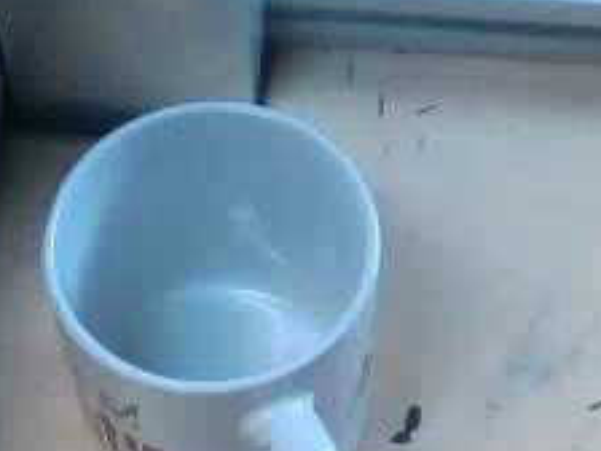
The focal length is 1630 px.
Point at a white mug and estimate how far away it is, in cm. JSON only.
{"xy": [207, 299], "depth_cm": 46.8}
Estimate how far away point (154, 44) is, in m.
0.48
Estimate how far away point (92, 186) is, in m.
0.41
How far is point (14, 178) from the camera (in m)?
0.52
